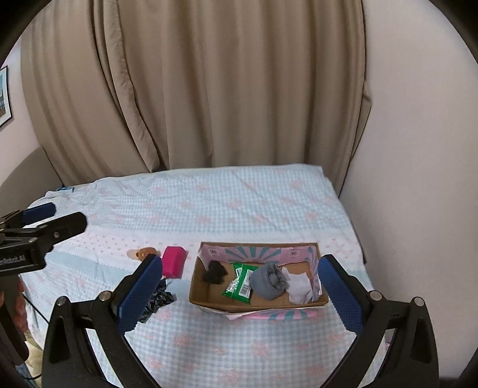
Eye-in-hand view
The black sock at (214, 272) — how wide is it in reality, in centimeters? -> approx. 5.3 cm
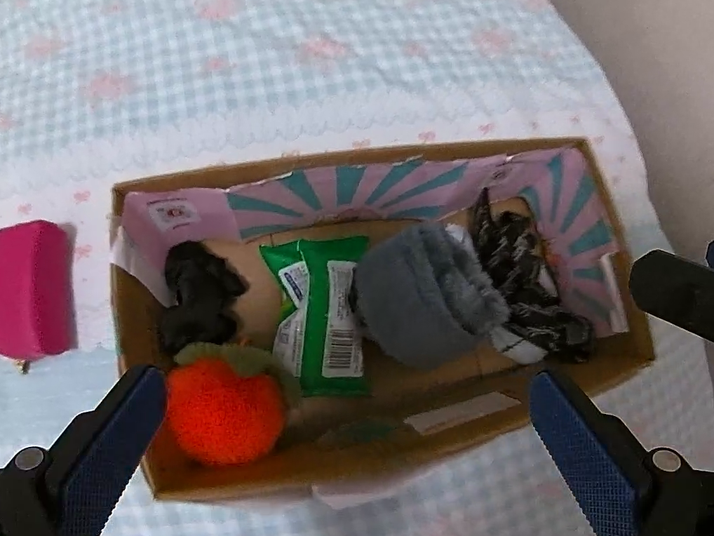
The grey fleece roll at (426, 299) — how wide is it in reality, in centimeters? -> approx. 8.9 cm
